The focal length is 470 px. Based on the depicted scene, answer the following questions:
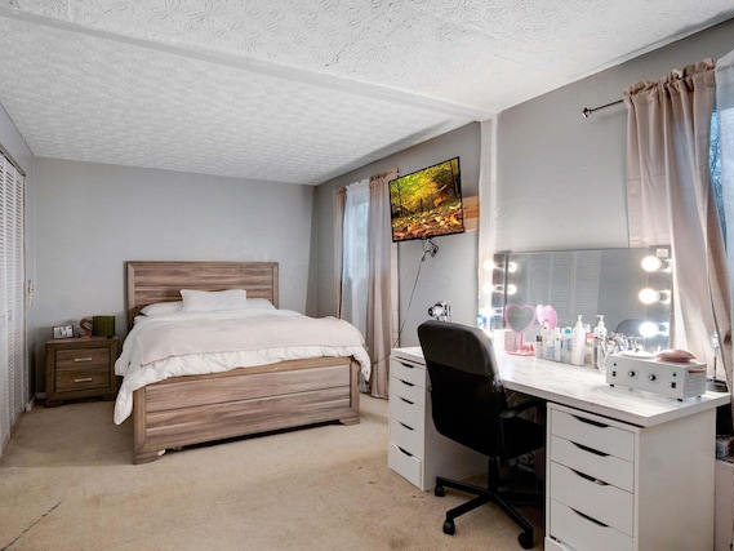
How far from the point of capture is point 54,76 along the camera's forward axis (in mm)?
2802

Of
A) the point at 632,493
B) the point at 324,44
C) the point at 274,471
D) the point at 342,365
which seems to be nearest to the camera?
the point at 632,493

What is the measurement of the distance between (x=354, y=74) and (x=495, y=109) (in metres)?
1.10

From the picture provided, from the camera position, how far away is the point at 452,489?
2665 mm

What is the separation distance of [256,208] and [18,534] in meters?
4.12

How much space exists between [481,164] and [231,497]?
8.93 ft

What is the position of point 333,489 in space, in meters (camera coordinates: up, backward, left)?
(-1.21, -2.67, 0.19)

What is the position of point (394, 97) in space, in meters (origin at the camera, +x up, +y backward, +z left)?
(1.16, -3.08, -0.18)

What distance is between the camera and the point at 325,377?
12.3 ft

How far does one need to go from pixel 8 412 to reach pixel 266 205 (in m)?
3.31

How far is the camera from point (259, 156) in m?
4.66

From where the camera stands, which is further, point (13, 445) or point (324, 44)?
point (13, 445)

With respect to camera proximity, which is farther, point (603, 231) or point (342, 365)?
point (342, 365)

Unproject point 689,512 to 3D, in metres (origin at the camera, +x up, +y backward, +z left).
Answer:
(-0.92, -1.82, -1.25)

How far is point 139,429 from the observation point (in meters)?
3.08

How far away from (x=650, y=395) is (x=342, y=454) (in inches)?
77.9

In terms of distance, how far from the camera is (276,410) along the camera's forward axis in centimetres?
356

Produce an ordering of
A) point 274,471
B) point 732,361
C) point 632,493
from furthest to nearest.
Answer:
point 274,471, point 732,361, point 632,493

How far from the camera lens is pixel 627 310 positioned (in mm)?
2451

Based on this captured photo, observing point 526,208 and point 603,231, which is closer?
point 603,231

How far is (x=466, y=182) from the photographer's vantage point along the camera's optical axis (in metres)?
3.70

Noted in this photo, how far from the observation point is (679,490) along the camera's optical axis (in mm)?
1778

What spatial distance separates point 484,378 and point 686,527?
92cm
